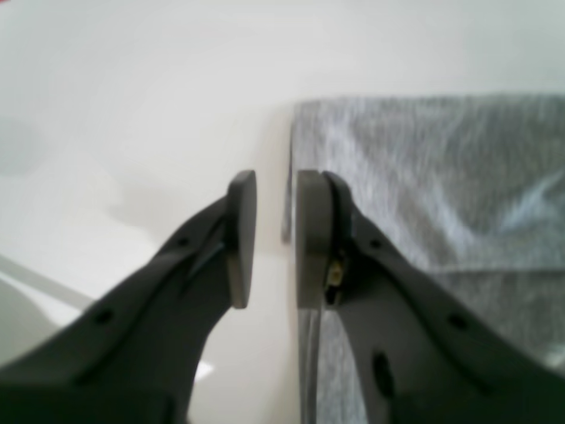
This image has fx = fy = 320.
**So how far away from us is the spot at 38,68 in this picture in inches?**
10.1 inches

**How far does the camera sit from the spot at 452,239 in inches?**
6.5 inches

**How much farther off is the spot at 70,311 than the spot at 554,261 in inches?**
2.8 inches

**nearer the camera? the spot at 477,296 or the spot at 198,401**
the spot at 477,296

